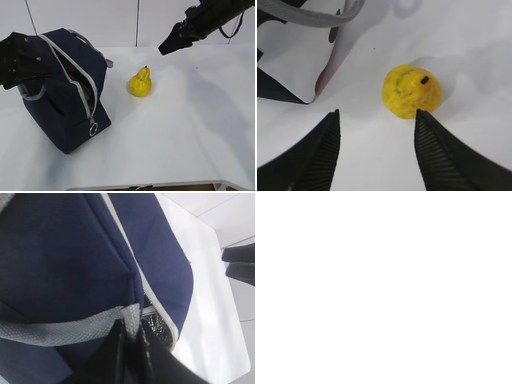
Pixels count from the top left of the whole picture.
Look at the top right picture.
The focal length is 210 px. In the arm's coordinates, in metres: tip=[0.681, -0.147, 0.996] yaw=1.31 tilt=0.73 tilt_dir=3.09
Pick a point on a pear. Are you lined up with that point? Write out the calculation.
Pear: pixel (411, 91)
Where the gripper would land if lowered vertically: (397, 134)
Gap right in the picture ~ 0.021 m
Gap up in the picture ~ 0.042 m
Picture right, in the arm's axes = (cos(yaw), sin(yaw)) = (cos(1.31), sin(1.31)) = (0.258, 0.966)
Picture up, in the arm's axes = (-sin(yaw), cos(yaw)) = (-0.966, 0.258)
Move = gap right * picture right + gap up * picture up = 0.021 * (0.258, 0.966) + 0.042 * (-0.966, 0.258) = (-0.035, 0.031) m
Goal = tip + move = (0.681, -0.147) + (-0.035, 0.031) = (0.646, -0.116) m
Distance to move = sqrt((-0.035)**2 + 0.031**2) = 0.047 m
Lined up (within 0.02 m)? 0.047 >= 0.02, so no
